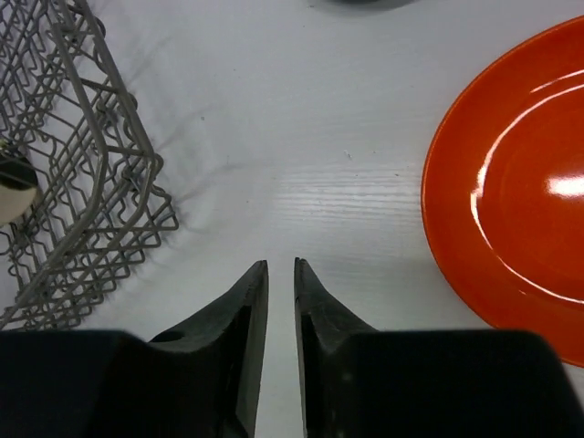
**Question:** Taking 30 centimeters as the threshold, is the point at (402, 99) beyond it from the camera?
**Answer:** No

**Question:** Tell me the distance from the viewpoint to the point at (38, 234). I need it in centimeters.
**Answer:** Around 45 centimeters

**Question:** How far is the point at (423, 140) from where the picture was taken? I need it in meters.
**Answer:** Around 0.21 meters

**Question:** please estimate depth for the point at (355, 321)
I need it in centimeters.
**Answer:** Around 9 centimeters

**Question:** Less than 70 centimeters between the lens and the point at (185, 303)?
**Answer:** Yes

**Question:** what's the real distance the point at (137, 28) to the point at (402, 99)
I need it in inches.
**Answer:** Around 11 inches

